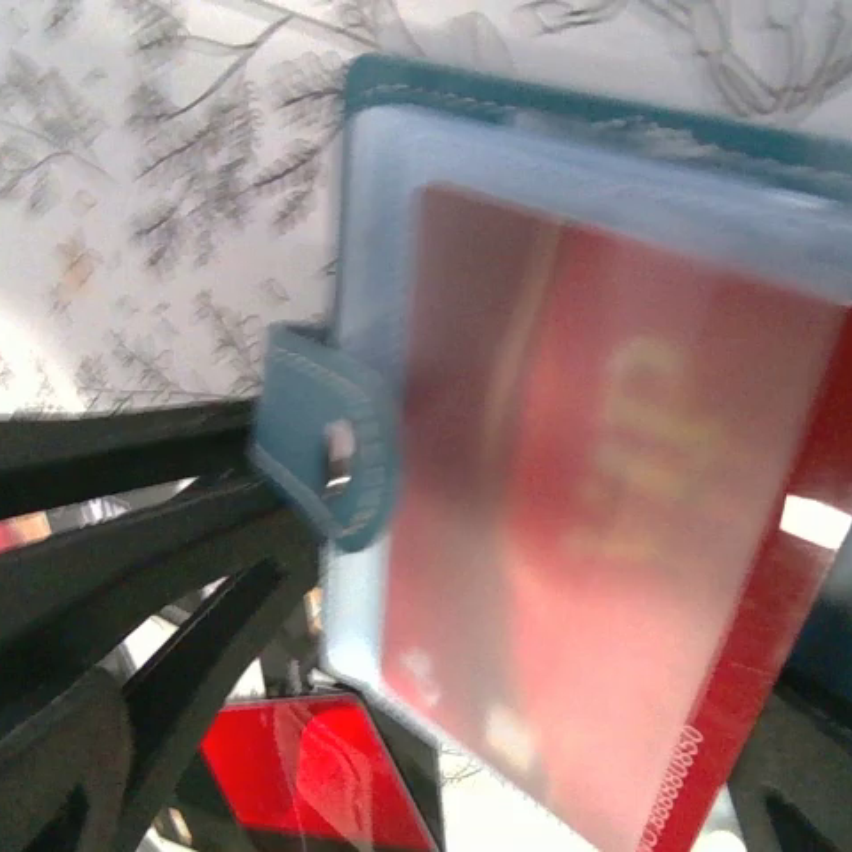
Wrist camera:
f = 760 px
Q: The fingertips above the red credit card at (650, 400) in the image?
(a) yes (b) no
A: (b)
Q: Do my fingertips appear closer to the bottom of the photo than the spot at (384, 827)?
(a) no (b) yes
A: (a)
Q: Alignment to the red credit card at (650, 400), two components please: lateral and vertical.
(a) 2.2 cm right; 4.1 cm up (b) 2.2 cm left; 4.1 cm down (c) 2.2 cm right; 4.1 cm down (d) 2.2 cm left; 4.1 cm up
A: (a)
